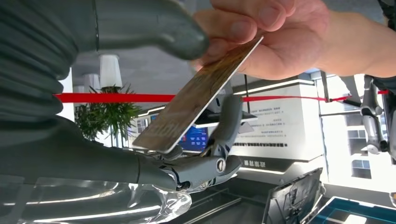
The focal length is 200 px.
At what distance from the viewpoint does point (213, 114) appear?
112.3 centimetres

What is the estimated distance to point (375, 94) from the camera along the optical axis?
61.51 inches

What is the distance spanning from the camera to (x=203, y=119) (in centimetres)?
110.0

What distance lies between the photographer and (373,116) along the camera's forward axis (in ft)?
5.078

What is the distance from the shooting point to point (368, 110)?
1569 mm

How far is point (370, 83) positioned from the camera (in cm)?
157.7

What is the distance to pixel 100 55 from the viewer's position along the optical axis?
109.41 inches

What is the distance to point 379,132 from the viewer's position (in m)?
1.521

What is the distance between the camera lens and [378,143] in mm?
1513
